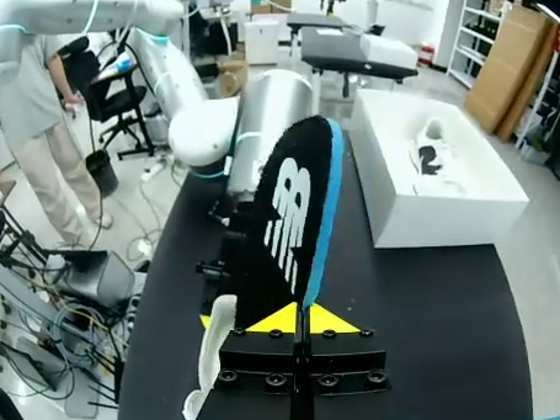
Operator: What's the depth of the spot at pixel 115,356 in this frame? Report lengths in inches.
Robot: Approximately 32.4 inches.
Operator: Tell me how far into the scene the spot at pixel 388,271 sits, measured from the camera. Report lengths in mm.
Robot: Close to 412 millimeters.
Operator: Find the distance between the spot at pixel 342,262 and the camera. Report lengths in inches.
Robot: Close to 16.9 inches.
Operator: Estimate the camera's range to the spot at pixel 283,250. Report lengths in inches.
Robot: I'd estimate 5.2 inches.
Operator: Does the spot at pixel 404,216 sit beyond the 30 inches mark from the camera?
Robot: no
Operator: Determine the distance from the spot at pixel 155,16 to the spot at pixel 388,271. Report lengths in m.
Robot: ~0.706 meters
